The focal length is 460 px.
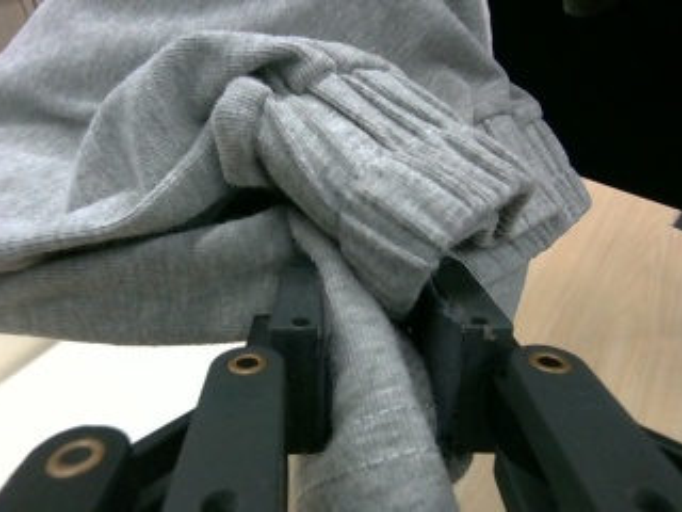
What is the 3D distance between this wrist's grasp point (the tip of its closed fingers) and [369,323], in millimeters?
28

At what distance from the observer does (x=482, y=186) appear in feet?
0.31

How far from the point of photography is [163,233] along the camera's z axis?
10.7 centimetres

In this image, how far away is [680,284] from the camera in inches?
15.73

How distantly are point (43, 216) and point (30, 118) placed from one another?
0.06 metres

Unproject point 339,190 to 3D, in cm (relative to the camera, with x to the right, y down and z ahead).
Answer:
(0.0, -1.3, 9.1)

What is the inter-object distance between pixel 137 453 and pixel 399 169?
65mm

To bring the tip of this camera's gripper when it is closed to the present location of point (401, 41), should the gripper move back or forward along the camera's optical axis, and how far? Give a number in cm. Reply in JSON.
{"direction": "forward", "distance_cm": 3.6}

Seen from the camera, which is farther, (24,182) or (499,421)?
(24,182)

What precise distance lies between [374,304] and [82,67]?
0.461 ft

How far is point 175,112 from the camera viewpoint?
0.10m

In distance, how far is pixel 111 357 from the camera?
0.983 ft

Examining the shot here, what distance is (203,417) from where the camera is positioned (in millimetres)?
58

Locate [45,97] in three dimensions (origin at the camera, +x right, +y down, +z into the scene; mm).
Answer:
(-102, -55, 158)

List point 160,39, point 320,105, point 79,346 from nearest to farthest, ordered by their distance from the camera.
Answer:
point 320,105 → point 160,39 → point 79,346

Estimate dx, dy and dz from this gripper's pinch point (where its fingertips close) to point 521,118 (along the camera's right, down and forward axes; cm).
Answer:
(5.3, -5.4, 4.3)

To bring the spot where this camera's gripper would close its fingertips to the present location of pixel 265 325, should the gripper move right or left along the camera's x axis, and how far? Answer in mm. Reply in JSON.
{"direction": "left", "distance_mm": 22}

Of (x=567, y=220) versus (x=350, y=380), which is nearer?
(x=350, y=380)

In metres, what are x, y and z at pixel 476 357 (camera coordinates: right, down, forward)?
(0.023, 0.017, 0.078)

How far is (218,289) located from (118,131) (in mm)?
45

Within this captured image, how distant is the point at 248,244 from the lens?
0.10 m

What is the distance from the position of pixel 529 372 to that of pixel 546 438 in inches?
0.50

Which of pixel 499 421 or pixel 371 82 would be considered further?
pixel 371 82

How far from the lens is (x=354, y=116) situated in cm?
9.7

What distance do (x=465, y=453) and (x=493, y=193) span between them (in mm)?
50

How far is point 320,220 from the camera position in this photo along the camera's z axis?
0.316 ft

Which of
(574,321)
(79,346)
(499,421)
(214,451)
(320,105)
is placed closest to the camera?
(214,451)
